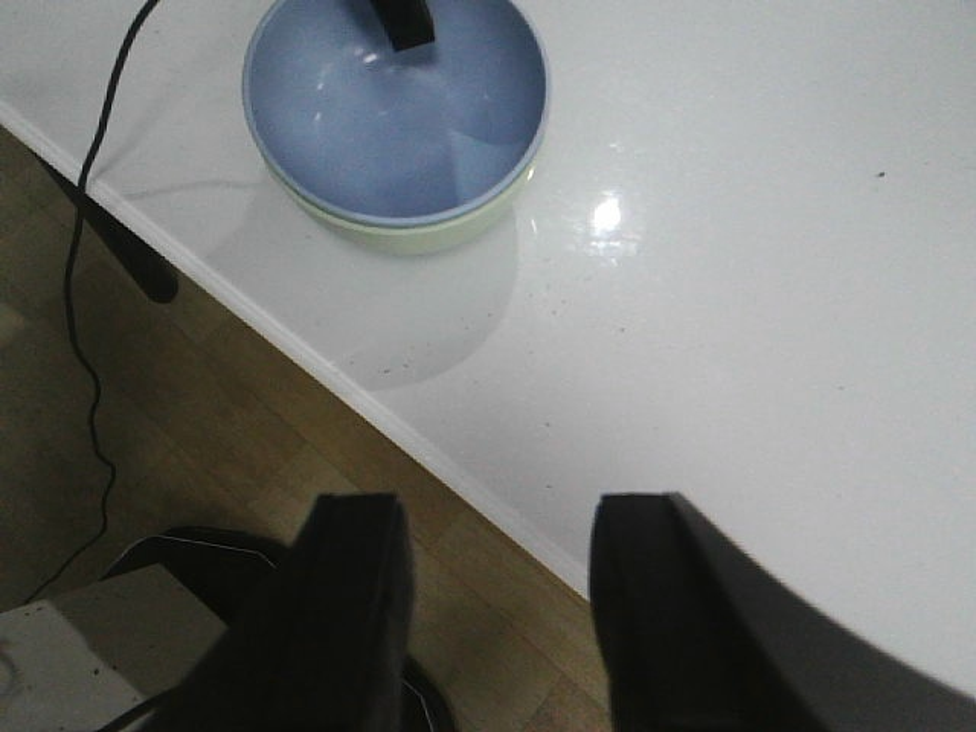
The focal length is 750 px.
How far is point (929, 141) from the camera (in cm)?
41.1
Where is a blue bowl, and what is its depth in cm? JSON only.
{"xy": [385, 138], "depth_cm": 39.0}
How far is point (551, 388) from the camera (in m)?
0.357
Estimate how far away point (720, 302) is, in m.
0.374
